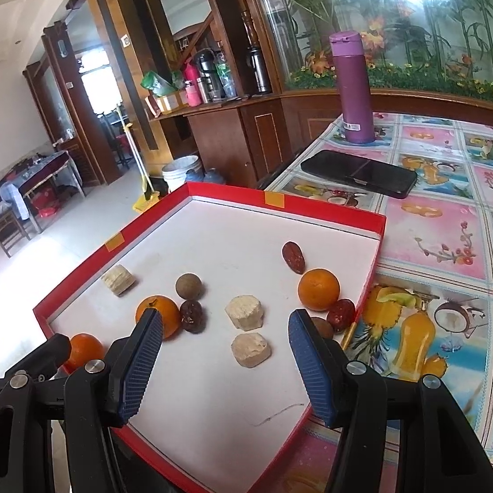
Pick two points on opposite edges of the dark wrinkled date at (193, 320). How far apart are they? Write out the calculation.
Physical size ≈ 2.5 cm
Edge pixels: (190, 300), (195, 332)
Size in the image = √((195 − 190)² + (332 − 300)²) = 32 px
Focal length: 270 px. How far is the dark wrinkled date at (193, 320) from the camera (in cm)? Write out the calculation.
Distance from the camera = focal length × physical size / size in the image = 270 × 2.5 / 32 = 21.1 cm
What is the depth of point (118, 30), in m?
1.513
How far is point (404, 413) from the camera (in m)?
0.058
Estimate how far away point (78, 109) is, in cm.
288.9
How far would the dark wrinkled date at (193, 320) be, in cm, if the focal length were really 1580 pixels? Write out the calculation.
Distance from the camera = focal length × physical size / size in the image = 1580 × 2.5 / 32 = 123.4 cm
